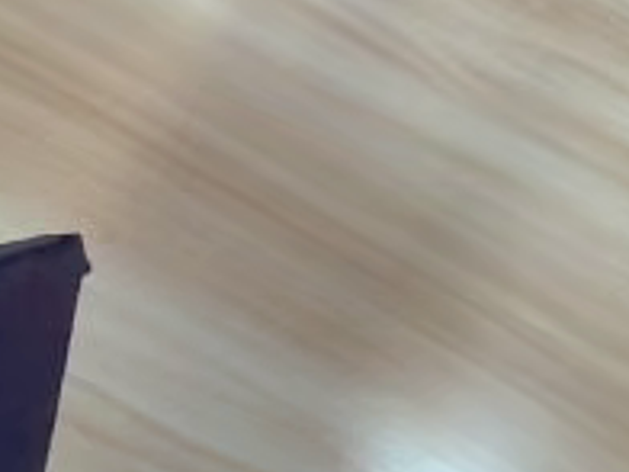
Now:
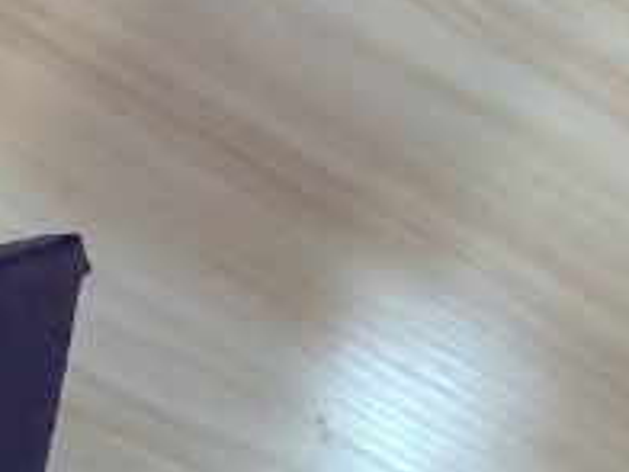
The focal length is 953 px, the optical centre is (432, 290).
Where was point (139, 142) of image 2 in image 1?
[174, 197]
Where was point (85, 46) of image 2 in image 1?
[130, 116]
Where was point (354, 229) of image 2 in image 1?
[364, 273]
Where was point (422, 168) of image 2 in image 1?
[424, 219]
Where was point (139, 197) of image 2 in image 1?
[173, 245]
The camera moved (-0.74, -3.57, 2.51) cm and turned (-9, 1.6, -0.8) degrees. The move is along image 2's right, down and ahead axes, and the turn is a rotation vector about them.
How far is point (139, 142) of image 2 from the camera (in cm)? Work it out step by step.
Match in image 1: (174, 197)
Lens distortion: small
With the camera's turn undone = (174, 197) rotated by (9, -1.6, 0.8) degrees = (140, 37)
Parallax in y = 37 - 142 = -105 px
Pixels from centre = 37 - 290 = -253 px
Depth = (focal length × move down - pixels from centre × move ahead) / parallax = (953 × (-3.57) - (-253) × 2.51) / (-105) = (-3402.21 - (-635.03)) / (-105) = -2767.18 / (-105) = 26.4 cm
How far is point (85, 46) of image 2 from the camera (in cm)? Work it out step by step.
Match in image 1: (130, 116)
Lens distortion: small
With the camera's turn undone = (130, 116) rotated by (9, -1.6, 0.8) degrees = (90, -52)
Parallax in y = -52 - 46 = -98 px
Pixels from centre = -52 - 290 = -342 px
Depth = (focal length × move down - pixels from centre × move ahead) / parallax = (953 × (-3.57) - (-342) × 2.51) / (-98) = (-3402.21 - (-858.42)) / (-98) = -2543.79 / (-98) = 26.0 cm
